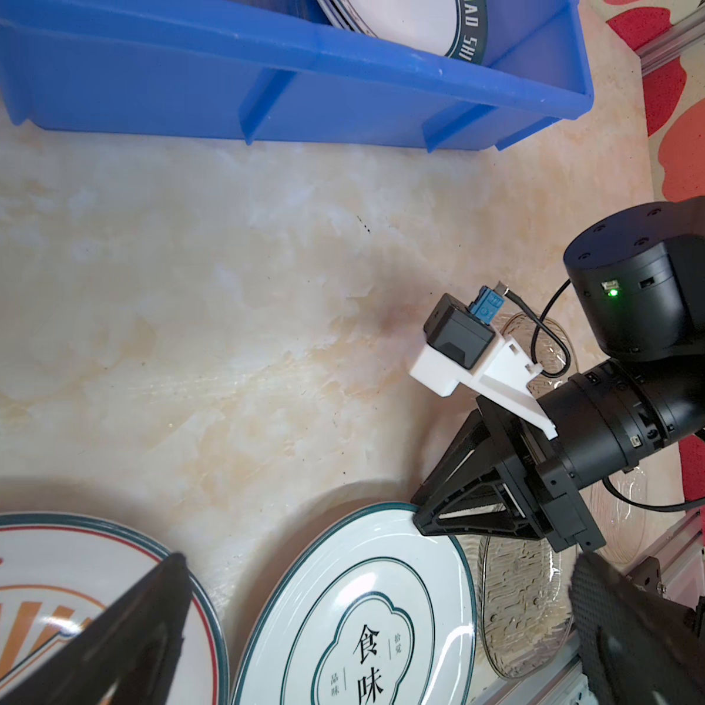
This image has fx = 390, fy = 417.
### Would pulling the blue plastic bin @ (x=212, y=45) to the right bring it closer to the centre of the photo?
Yes.

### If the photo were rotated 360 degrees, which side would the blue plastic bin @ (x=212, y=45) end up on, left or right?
Left.

